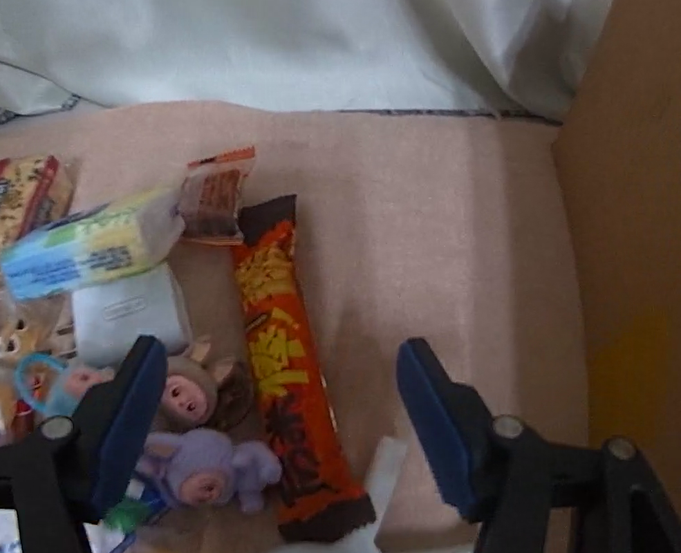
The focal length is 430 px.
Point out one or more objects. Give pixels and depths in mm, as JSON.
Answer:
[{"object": "purple plush", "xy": [211, 475], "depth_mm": 121}, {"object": "orange snack bar", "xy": [292, 371], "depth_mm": 148}, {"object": "brown plush pig", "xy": [203, 386], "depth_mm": 143}]

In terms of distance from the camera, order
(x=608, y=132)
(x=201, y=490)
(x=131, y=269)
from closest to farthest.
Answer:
(x=201, y=490) → (x=131, y=269) → (x=608, y=132)

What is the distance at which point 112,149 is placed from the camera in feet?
0.73

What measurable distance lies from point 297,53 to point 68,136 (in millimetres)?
169

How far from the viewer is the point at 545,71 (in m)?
0.24

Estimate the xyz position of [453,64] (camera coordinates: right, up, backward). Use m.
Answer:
(0.082, 0.142, -0.258)

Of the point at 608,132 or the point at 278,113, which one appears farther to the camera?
the point at 278,113

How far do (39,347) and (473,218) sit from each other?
0.22 metres

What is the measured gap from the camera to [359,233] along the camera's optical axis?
20.2 cm

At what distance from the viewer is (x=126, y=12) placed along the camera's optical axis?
0.714 ft

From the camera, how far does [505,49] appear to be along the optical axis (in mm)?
216

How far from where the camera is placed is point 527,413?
0.531 feet

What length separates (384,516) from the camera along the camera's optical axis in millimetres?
141

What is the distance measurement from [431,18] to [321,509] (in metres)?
0.27

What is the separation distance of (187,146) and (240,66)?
0.08 m

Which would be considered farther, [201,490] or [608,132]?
[608,132]

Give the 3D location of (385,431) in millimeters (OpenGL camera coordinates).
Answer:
(19, -61, -158)

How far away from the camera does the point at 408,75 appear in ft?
0.89
